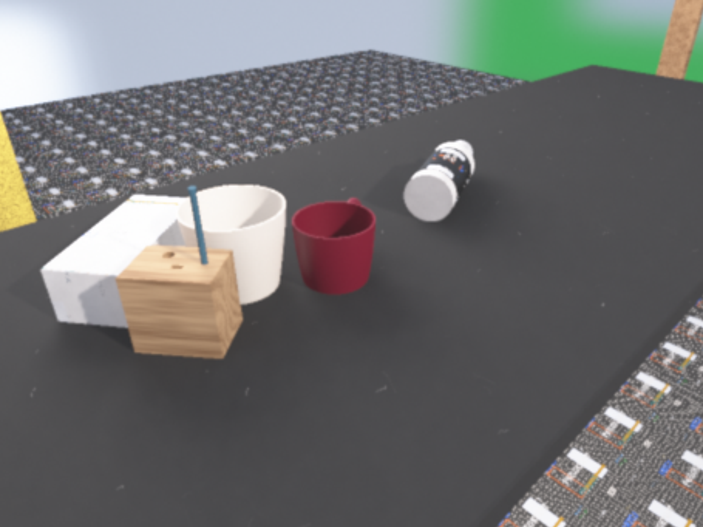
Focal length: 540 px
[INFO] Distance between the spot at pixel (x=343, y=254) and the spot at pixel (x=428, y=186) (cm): 16.9
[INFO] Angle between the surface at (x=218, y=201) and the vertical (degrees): 6
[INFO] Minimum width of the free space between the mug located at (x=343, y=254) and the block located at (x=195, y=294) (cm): 6.2
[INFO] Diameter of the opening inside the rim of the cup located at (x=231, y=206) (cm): 8.5
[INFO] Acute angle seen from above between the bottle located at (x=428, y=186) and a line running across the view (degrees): 67
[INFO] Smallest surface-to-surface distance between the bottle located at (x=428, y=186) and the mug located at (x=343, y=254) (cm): 6.9
